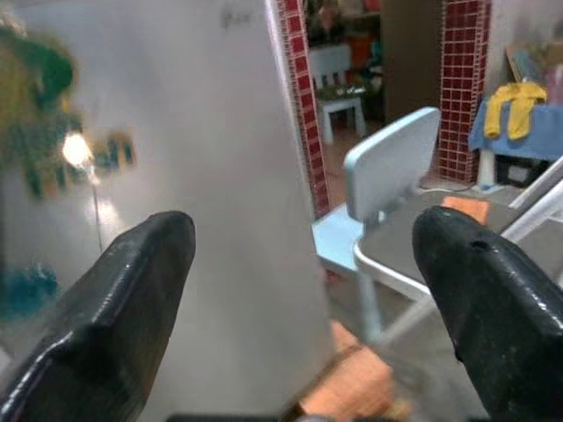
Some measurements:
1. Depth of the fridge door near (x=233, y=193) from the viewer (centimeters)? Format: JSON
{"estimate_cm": 49.4}
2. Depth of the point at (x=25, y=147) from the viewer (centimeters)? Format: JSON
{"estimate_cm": 33.3}
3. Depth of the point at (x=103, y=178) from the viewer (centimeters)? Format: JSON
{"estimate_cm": 38.1}
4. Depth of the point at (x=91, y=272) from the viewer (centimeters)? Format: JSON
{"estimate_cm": 6.9}
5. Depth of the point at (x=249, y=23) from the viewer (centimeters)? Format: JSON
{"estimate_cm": 44.9}
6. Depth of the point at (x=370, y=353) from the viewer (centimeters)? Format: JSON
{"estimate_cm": 80.5}
